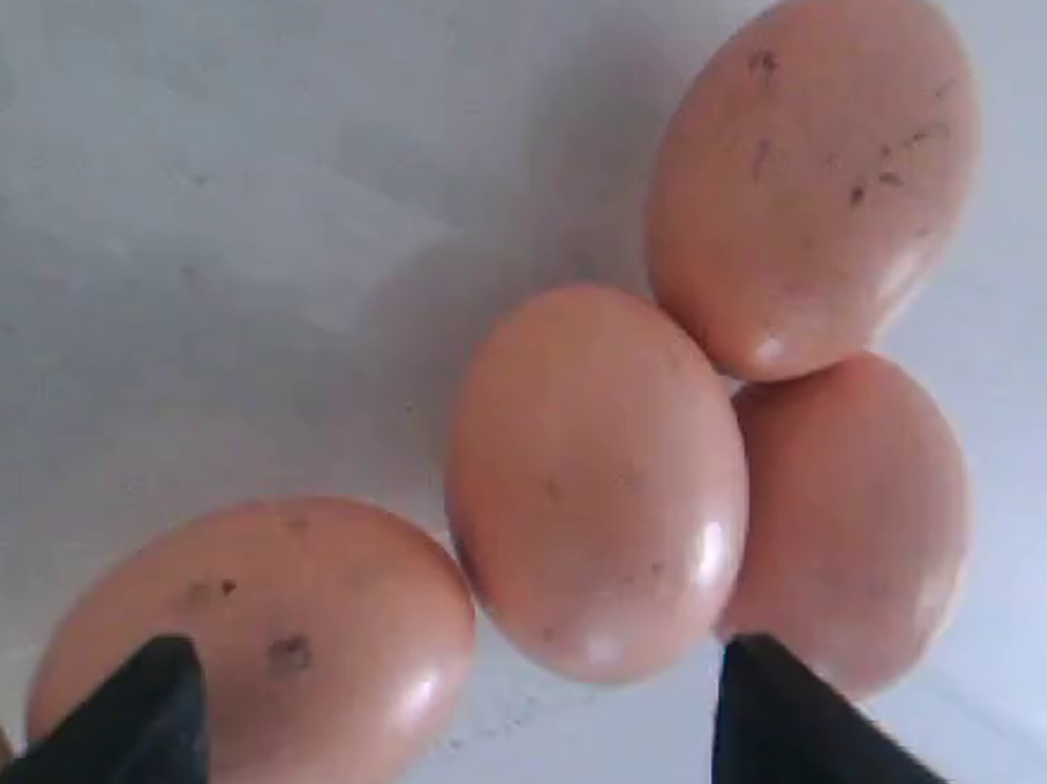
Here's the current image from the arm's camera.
Estimate the brown egg at (821, 149)'s real width, not how big it looks in the image. Round it. 5 centimeters
How far away from the viewer does the brown egg at (821, 149) sit? Round it. 15 centimeters
